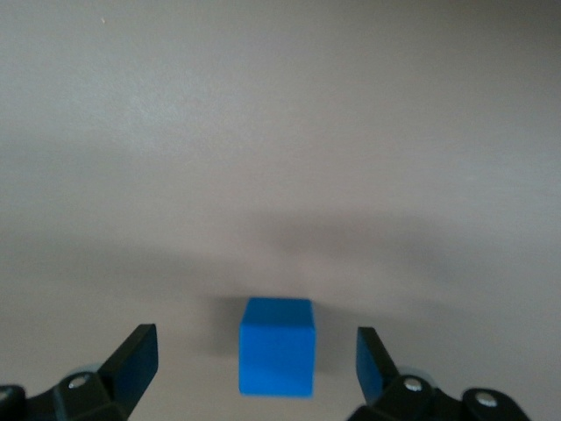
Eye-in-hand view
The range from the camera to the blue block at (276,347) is 220mm.
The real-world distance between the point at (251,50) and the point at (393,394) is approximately 228mm.
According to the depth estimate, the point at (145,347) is 136mm from the camera.
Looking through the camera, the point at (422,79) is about 241mm away.
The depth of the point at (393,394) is 100mm.
